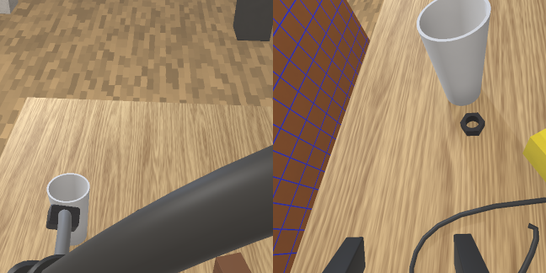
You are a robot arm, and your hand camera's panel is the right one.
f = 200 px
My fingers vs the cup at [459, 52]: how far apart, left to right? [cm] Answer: 4.1cm to the right
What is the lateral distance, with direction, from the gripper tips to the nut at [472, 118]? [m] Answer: 0.071m to the right
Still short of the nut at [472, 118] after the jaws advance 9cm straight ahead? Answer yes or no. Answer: yes
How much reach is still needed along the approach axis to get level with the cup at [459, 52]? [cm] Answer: 8.8cm
